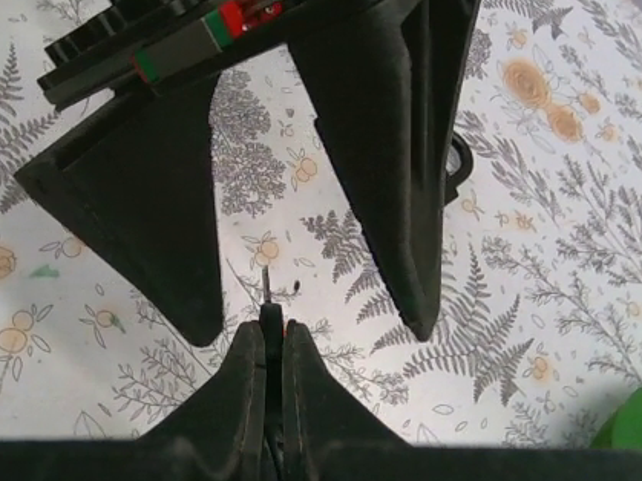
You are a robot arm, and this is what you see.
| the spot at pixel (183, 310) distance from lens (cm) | 19.2 |
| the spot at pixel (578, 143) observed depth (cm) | 45.3 |
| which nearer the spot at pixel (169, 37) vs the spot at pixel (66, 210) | spot at pixel (169, 37) |
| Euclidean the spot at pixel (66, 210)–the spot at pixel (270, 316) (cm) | 7.4 |
